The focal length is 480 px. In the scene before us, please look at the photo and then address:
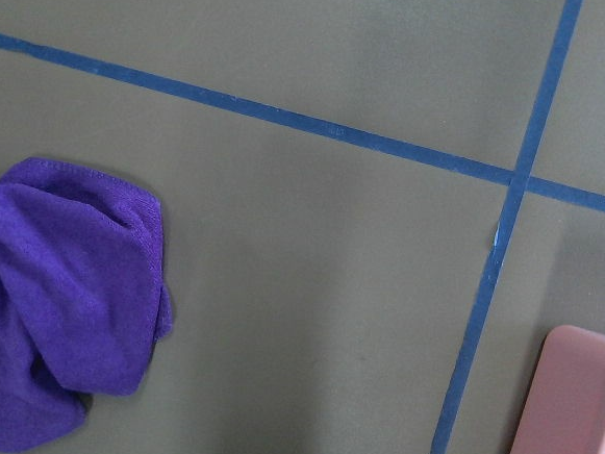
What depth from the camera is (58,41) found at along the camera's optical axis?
328mm

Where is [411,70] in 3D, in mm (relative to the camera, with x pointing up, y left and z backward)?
(100, -70, -305)

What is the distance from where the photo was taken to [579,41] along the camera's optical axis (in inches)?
11.55

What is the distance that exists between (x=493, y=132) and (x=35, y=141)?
305mm

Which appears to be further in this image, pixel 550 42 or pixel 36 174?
pixel 36 174

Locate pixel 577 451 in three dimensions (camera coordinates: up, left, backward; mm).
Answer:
(-106, -130, -225)

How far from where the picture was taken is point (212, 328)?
327 mm

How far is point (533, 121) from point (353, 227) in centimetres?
13.2

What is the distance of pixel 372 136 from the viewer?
0.309 metres

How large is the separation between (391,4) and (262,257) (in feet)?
0.602

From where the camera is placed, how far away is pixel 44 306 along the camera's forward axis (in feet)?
1.013

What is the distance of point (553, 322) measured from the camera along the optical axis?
0.303m

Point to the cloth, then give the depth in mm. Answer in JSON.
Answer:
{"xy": [65, 294], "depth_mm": 309}

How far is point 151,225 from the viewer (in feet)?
1.025

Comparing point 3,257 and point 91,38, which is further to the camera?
point 91,38

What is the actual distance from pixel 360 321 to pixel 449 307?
5.8 centimetres

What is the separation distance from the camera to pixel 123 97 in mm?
325
